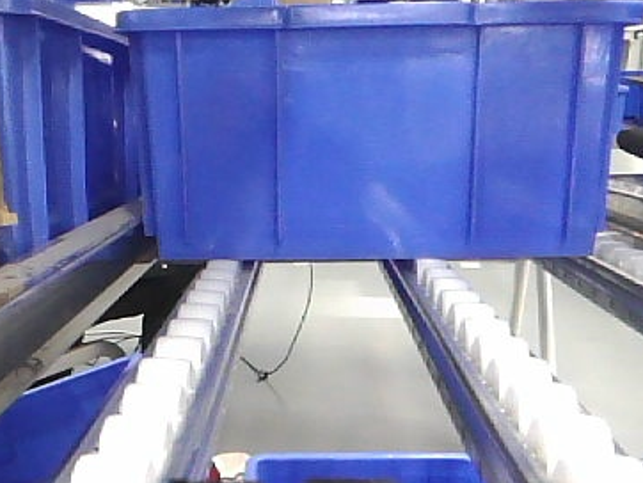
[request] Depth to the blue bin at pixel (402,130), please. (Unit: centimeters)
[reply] 60.9 cm.
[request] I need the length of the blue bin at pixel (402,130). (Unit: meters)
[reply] 0.324 m.
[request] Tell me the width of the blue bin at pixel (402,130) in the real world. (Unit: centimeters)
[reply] 17.5 cm.
